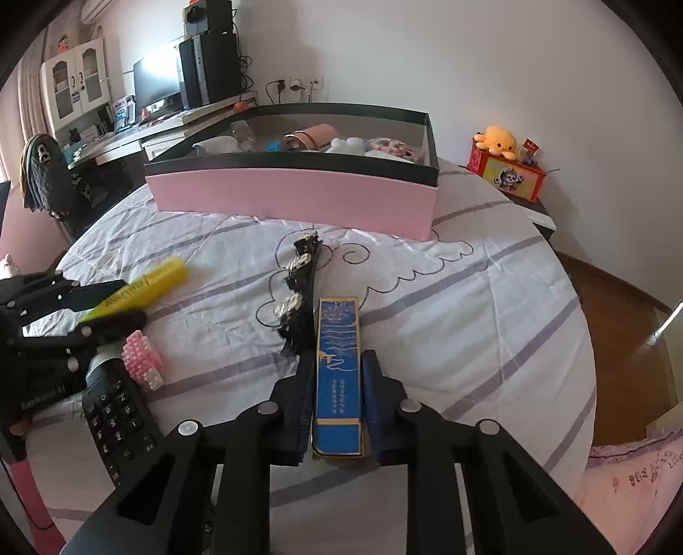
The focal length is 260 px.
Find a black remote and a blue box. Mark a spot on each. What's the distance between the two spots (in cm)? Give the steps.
Black remote: at (129, 422), depth ≈ 8.5 cm
Blue box: at (337, 428), depth ≈ 8.8 cm
Gap in the image plane ≈ 10.1 cm
Depth gap = 8.8 - 8.5 = 0.3 cm
Total distance = √(gap in the image plane² + depth gap²) = √(10.1² + 0.3²) = 10.1 cm
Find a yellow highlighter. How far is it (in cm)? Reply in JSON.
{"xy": [164, 276], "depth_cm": 15.4}
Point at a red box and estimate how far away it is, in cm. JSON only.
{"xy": [513, 178], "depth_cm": 84.5}
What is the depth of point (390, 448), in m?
0.065
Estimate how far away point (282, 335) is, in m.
0.129
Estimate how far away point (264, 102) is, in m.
1.069
